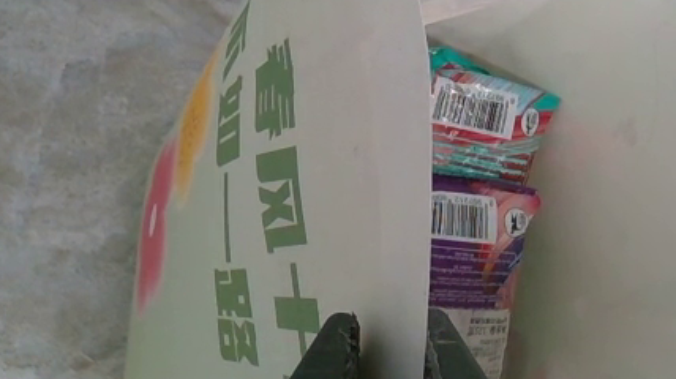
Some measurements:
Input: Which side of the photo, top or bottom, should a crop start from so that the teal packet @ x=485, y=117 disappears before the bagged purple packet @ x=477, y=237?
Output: Top
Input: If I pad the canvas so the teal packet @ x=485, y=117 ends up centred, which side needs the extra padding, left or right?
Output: Right
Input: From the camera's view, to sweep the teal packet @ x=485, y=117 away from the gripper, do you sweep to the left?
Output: No
